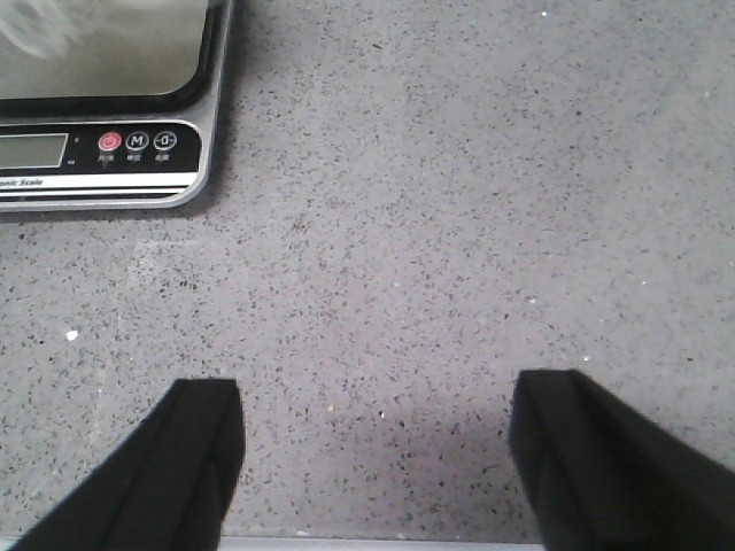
- checking depth order, point (691, 488) or point (285, 312) nearer the camera?
- point (691, 488)
- What's the camera depth reading for point (138, 273)? Answer in centimeters.
- roughly 28.9cm
- I'd like to know the distance between point (138, 273) and point (177, 307). Answer in centimeters.
- roughly 2.9cm
- Which of the two, point (446, 136) or point (256, 388), is further from the camera?
- point (446, 136)
- From where this photo was taken, how far away is point (210, 203)? Answer in centimeters.
- roughly 30.6cm
- What's the range from the camera to point (177, 307)? Answer in centimeters.
- roughly 28.0cm
